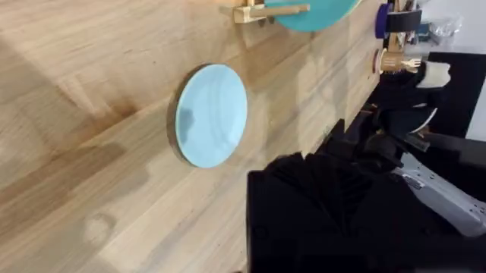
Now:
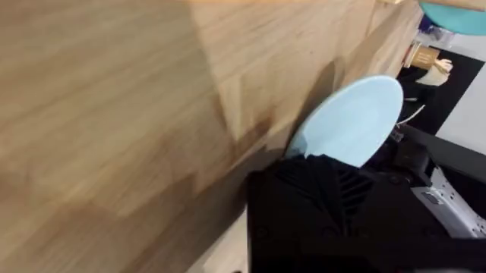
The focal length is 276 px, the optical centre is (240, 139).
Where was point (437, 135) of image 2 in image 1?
[467, 137]
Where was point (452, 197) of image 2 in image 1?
[432, 178]
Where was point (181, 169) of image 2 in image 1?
[42, 126]
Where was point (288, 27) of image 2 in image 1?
[110, 48]
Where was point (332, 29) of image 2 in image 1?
[176, 46]
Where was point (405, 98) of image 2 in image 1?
[414, 105]
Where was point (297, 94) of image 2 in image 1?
[157, 90]
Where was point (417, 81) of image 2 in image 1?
[418, 86]
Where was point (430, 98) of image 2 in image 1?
[440, 101]
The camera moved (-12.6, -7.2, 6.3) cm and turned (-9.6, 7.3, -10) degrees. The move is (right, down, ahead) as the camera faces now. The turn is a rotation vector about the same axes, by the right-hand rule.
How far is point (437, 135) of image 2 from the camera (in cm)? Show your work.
Same point in image 1: (467, 137)
Lens distortion: small
Without the rotation = (467, 137) rotated by (9.6, -7.3, 10) degrees = (415, 126)
Parallax in x = 415 - 437 = -22 px
Pixels from centre = 415 - 240 = 175 px
Depth = (focal length * move right - pixels from centre * move ahead) / parallax = (276 * (-12.6) - 175 * 6.3) / (-22) = (-3477.6 - 1102.5) / (-22) = -4580.1 / (-22) = 208.2 cm
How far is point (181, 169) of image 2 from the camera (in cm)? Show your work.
Same point in image 1: (42, 126)
Lens distortion: small
Without the rotation = (42, 126) rotated by (9.6, -7.3, 10) degrees = (-15, 32)
Parallax in x = -15 - 181 = -196 px
Pixels from centre = -15 - 240 = -255 px
Depth = (focal length * move right - pixels from centre * move ahead) / parallax = (276 * (-12.6) - (-255) * 6.3) / (-196) = (-3477.6 - (-1606.5)) / (-196) = -1871.1 / (-196) = 9.5 cm
